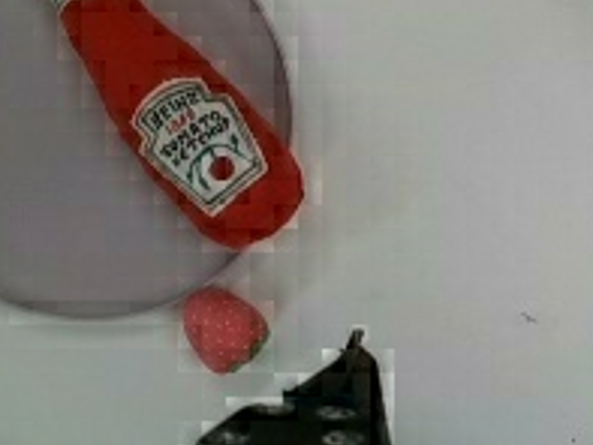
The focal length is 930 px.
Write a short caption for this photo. Ketchup bottle and strawberry on a table
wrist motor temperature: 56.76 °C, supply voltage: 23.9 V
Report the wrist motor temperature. 56.76 °C
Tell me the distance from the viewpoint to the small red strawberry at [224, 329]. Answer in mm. roughly 519 millimetres
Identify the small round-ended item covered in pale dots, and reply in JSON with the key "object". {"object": "strawberry"}
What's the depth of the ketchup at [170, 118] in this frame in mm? roughly 490 millimetres
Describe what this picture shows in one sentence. A red Heinz tomato ketchup bottle lies across a grey round plate on a white surface, with a strawberry beside it and a black gripper at the bottom edge.
